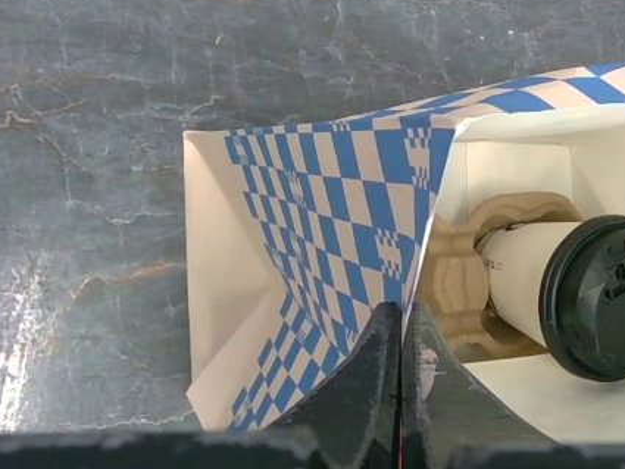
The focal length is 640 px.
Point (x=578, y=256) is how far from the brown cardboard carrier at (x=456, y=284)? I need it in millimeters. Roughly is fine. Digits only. 84
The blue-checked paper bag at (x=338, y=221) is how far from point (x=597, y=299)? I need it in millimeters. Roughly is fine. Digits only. 180
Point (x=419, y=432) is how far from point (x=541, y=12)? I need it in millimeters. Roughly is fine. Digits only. 461
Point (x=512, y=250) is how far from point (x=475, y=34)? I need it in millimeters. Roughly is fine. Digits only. 173
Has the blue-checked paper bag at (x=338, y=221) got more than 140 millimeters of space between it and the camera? Yes.
